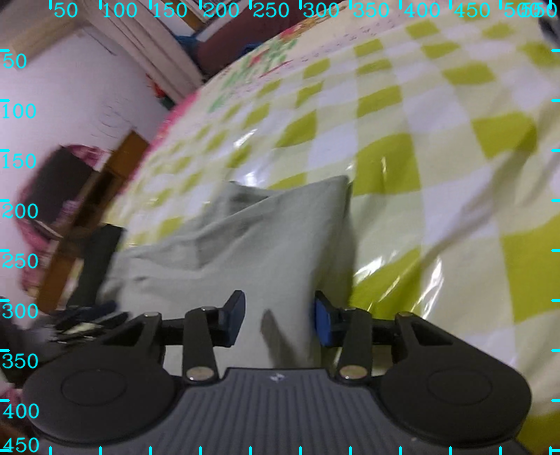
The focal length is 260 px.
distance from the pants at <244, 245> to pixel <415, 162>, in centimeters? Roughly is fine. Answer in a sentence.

Measured point to point, the pants at <244, 245> and pixel <415, 162> are 15 centimetres apart.

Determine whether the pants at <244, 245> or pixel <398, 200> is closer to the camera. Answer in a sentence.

Of the pants at <244, 245> and pixel <398, 200>, the camera is closer to pixel <398, 200>.

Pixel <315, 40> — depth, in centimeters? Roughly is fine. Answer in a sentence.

From the lens, pixel <315, 40> is about 53 centimetres away.

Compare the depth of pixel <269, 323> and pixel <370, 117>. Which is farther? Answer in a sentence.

As for pixel <269, 323> and pixel <370, 117>, the farther away is pixel <370, 117>.

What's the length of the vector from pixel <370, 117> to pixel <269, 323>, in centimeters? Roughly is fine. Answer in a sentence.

The direct distance between pixel <370, 117> and pixel <269, 323> works out to 21 centimetres.

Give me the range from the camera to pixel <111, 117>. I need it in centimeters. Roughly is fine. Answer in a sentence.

In this image, the depth of pixel <111, 117> is roughly 191 centimetres.

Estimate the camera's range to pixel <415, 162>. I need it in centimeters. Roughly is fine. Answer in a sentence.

In this image, the depth of pixel <415, 162> is roughly 17 centimetres.

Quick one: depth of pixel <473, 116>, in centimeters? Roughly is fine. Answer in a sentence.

Pixel <473, 116> appears at a camera distance of 15 centimetres.

